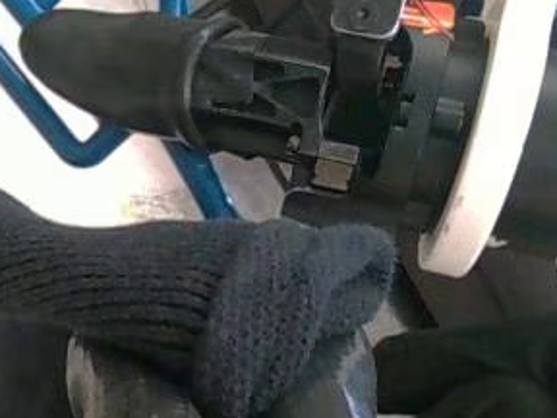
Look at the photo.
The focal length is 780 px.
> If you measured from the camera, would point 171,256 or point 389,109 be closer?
point 171,256
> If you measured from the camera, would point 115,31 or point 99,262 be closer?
point 99,262
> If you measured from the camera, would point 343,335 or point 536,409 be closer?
point 343,335
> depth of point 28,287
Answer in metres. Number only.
0.076
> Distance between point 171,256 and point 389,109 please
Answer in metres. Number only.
0.113
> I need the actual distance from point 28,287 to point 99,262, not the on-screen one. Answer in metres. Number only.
0.009
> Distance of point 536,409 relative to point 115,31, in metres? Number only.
0.812
